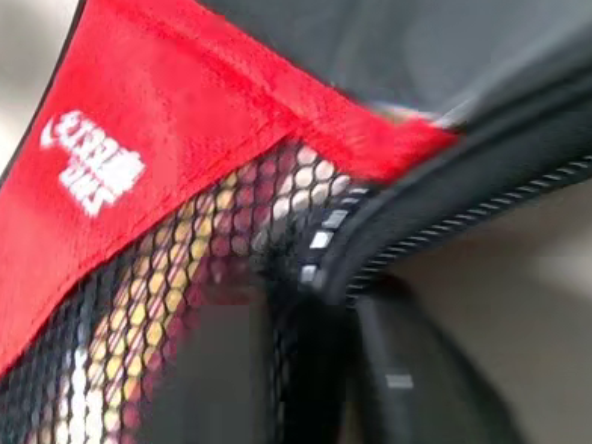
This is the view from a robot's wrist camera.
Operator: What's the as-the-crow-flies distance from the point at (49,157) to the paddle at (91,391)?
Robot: 52 mm
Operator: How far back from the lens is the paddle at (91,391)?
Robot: Looks like 101 mm.
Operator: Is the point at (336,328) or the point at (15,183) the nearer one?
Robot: That's the point at (336,328).
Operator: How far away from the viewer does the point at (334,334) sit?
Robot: The camera is 84 mm from the point at (334,334).
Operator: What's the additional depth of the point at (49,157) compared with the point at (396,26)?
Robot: I'd say 28 mm.
